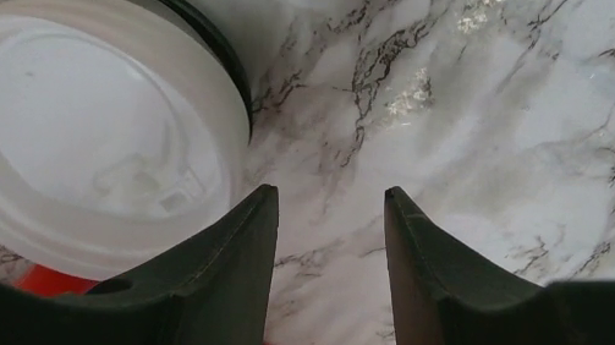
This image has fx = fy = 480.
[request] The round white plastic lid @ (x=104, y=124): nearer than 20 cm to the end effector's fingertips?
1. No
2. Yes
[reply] 2
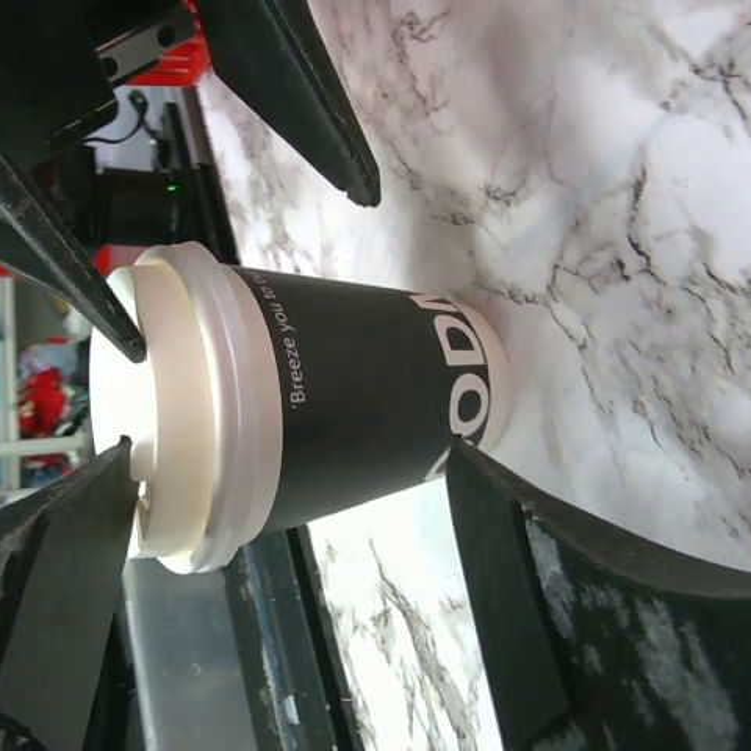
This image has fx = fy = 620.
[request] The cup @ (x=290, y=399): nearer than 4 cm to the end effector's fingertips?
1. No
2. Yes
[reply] 2
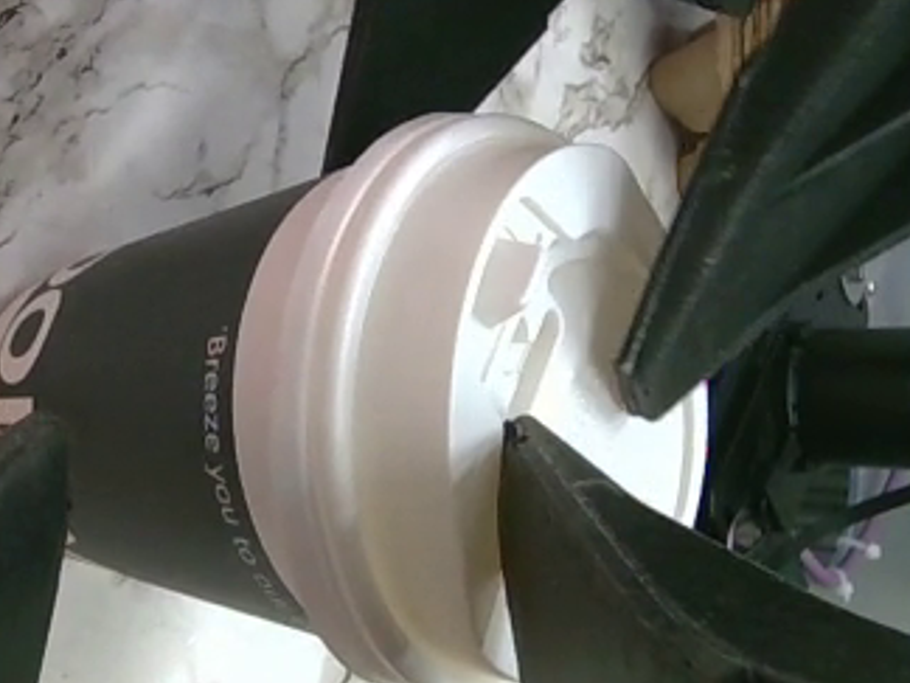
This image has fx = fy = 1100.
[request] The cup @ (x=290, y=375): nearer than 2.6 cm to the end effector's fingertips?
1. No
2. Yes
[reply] 2
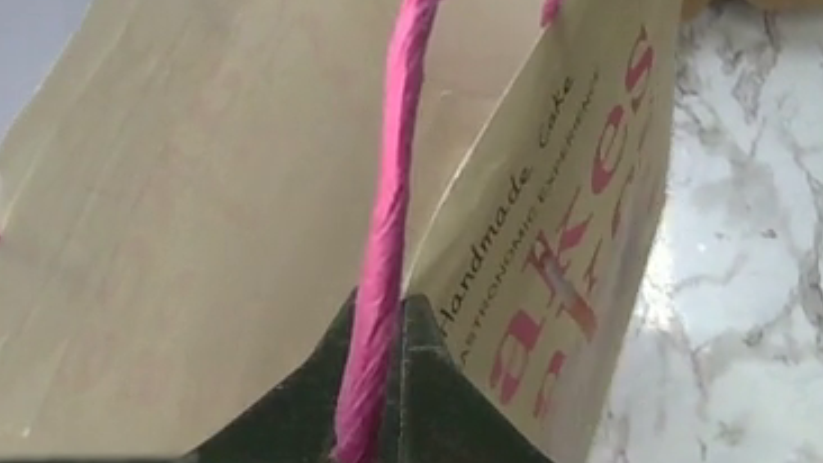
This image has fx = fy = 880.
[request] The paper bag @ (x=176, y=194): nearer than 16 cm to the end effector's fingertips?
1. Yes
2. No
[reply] 1
